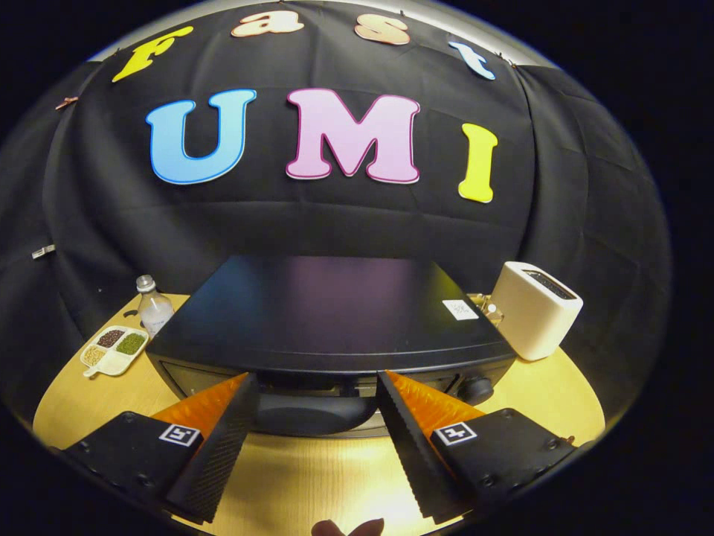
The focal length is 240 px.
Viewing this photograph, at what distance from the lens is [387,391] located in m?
0.12

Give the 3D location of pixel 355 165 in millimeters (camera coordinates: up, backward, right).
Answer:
(296, -568, 4)

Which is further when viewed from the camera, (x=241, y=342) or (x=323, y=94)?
(x=323, y=94)

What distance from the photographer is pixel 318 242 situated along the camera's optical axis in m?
0.63

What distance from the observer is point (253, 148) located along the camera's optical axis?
0.49 metres

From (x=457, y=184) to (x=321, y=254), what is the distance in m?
0.47

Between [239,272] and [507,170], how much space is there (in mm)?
881

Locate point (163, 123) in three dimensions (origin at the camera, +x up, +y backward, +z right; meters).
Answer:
(0.467, -0.379, -0.488)

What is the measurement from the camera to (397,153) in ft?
1.88

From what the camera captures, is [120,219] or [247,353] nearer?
[247,353]

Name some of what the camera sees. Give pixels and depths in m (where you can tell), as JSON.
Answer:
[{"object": "cream two-slot toaster", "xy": [537, 309]}, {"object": "dark door handle", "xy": [314, 413]}, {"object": "wooden table", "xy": [295, 476]}, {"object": "round knob", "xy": [475, 389], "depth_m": 0.170}, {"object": "divided dish", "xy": [114, 348]}, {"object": "black toaster oven", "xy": [324, 313], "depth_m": 0.206}]

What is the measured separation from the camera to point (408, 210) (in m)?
0.65

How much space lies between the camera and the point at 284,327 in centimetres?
18.3

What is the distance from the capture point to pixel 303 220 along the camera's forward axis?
602mm

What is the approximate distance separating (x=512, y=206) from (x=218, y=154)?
3.099ft

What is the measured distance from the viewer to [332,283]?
0.26m

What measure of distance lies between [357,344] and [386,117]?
63.0 centimetres
